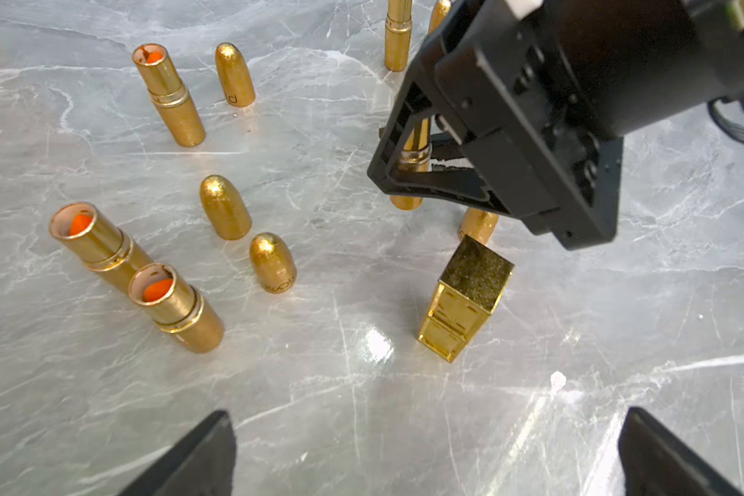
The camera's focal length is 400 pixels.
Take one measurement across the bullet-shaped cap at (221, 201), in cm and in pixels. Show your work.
Actual span ≈ 3.8 cm
Opposite edges: (209, 176), (240, 238)
Apparent span = √((240 − 209)² + (238 − 176)²) = 69 px
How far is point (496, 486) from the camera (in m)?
0.18
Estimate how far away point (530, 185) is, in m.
0.11
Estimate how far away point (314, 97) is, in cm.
28.6
